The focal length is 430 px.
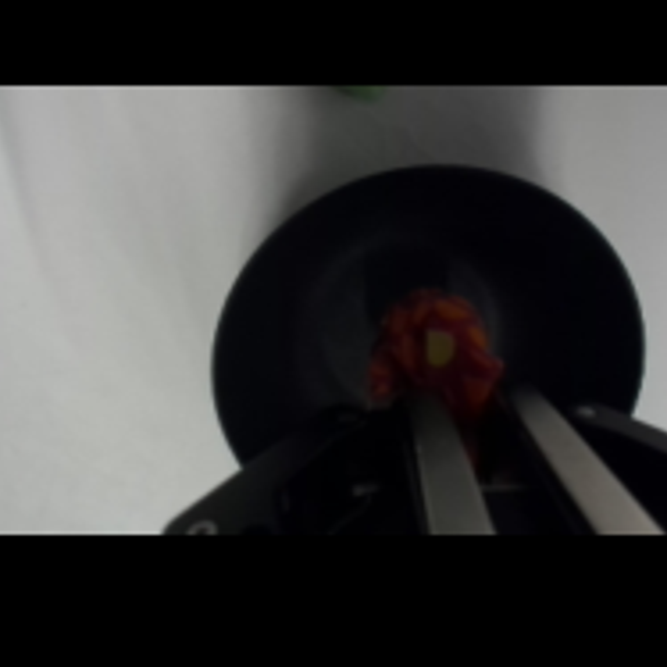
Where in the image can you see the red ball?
(433, 351)

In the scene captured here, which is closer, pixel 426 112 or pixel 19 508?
pixel 426 112

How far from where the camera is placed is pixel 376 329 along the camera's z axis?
0.738 ft

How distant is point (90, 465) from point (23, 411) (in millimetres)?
48

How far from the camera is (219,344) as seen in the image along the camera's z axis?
0.166 meters

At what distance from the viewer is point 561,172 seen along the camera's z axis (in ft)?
0.662

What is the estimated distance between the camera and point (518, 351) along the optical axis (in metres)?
0.223

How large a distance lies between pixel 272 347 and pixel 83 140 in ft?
0.430

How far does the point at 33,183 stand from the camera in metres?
0.210

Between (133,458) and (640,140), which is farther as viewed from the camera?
(133,458)

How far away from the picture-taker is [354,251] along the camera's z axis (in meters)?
0.207

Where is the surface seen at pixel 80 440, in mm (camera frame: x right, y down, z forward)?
(-147, 62, 260)

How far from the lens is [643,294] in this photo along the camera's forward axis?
22.2 cm

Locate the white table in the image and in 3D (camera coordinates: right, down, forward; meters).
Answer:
[94, 304], at (-0.125, -0.015, 0.231)

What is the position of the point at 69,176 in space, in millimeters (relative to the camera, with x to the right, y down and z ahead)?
(-126, -75, 208)

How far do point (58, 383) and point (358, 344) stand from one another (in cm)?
16.8

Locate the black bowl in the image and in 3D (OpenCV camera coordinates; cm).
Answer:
(558, 251), at (9.4, -3.4, 17.5)

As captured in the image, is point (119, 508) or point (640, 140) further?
point (119, 508)

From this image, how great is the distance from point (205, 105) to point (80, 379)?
0.531 ft

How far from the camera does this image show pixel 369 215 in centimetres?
18.5
